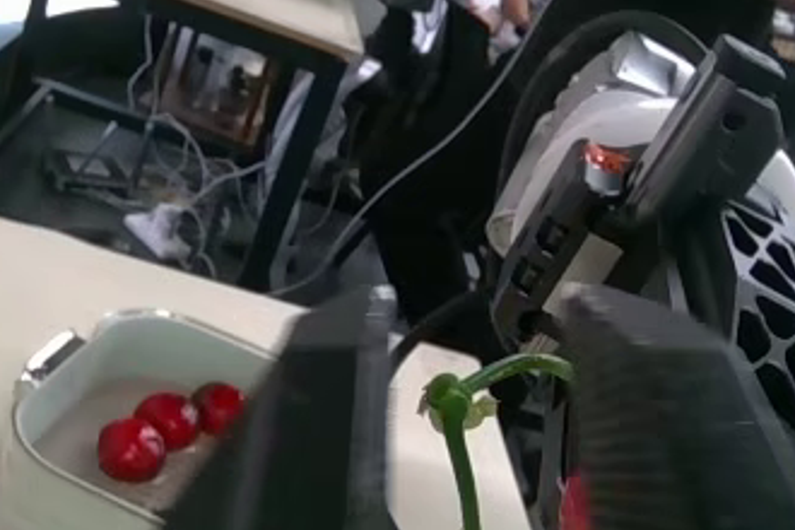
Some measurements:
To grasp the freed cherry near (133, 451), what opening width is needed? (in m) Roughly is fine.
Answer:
0.03 m
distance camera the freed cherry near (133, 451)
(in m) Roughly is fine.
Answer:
0.42 m
